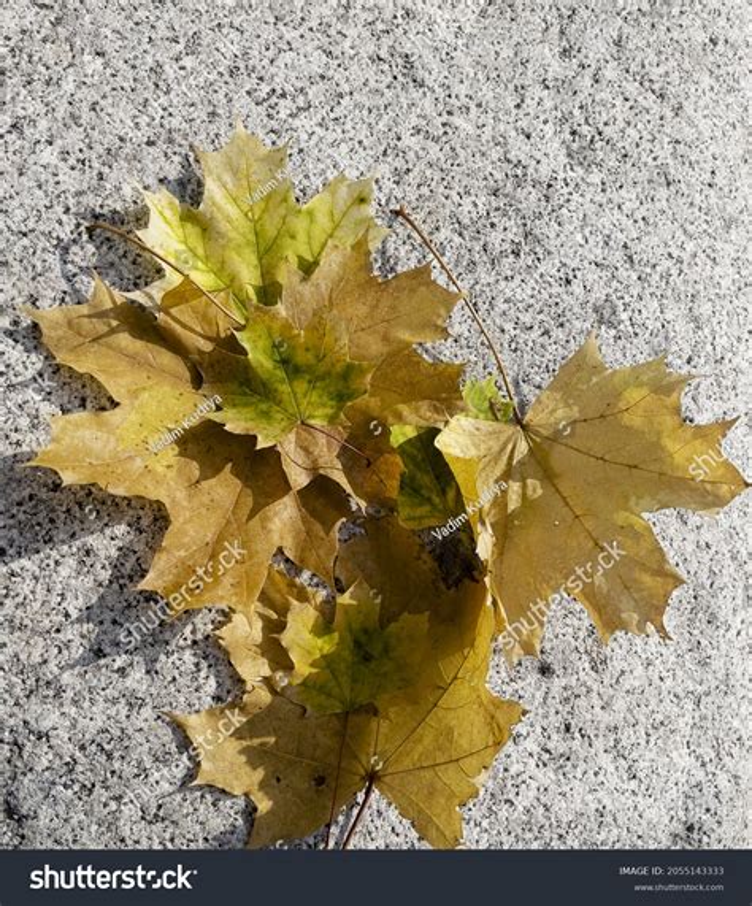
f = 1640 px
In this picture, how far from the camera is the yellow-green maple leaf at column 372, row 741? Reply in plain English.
The z-distance from the camera to the yellow-green maple leaf at column 372, row 741 is 76.5cm.

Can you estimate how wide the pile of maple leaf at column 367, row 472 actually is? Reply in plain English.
The real-world width of the pile of maple leaf at column 367, row 472 is close to 29.3cm.

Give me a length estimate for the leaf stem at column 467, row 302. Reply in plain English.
The length of the leaf stem at column 467, row 302 is about 12.3cm.

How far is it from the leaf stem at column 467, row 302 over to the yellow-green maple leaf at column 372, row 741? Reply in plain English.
The leaf stem at column 467, row 302 and the yellow-green maple leaf at column 372, row 741 are 21.3cm apart.

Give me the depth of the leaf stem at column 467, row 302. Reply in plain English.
The camera is separated from the leaf stem at column 467, row 302 by 78.6cm.

